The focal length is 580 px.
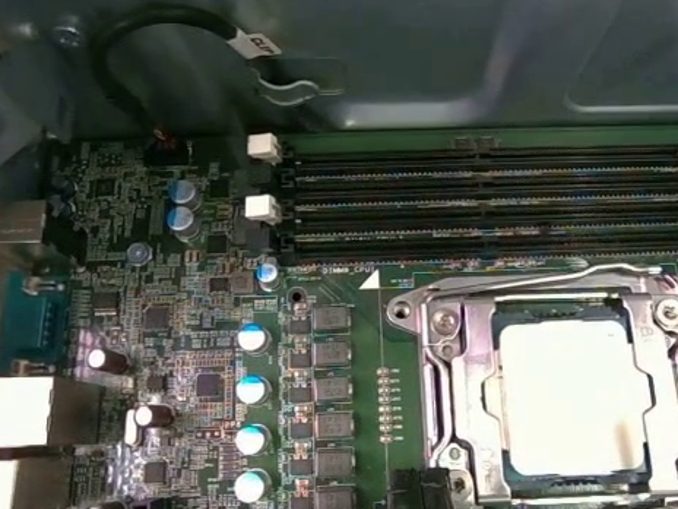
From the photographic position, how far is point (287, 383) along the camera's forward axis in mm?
175

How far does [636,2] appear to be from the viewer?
14.3 cm

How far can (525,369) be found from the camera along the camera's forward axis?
166 millimetres

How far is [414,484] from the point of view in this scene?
5.38 inches

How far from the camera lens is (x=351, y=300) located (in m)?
0.182

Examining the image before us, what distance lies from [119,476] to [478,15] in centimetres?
16.3

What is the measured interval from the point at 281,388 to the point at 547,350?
80mm

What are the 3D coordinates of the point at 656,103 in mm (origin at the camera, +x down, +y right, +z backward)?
(-51, 106, -186)

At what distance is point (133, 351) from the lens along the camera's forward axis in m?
0.181

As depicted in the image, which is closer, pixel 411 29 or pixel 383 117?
pixel 411 29

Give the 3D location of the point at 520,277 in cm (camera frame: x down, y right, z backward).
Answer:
(0.7, 5.8, -17.9)

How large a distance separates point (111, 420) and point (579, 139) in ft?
0.573

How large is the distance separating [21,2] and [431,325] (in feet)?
0.433

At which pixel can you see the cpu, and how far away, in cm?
(572,395), 16.3 cm

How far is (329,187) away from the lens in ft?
0.620

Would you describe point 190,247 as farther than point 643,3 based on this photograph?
Yes

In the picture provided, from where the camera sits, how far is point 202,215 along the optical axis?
7.61 inches

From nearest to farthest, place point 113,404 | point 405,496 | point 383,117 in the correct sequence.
1. point 405,496
2. point 113,404
3. point 383,117
